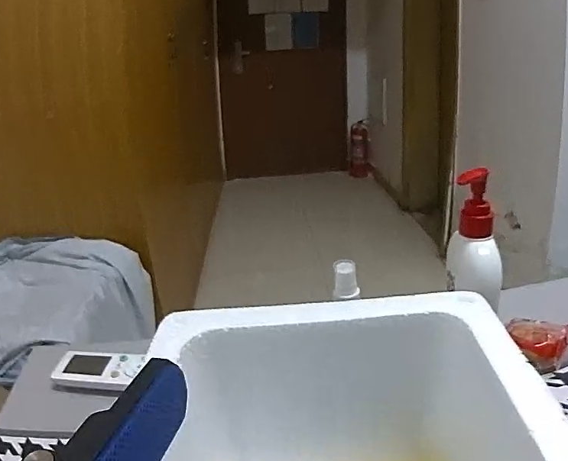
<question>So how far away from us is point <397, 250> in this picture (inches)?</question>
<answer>96.4in</answer>
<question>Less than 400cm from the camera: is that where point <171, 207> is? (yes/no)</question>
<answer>yes</answer>
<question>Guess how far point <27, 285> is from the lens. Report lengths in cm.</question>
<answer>116.9cm</answer>
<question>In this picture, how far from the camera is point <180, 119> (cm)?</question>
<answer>207.9cm</answer>
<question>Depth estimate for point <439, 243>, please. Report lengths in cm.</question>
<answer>238.8cm</answer>
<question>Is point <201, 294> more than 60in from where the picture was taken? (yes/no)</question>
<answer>yes</answer>
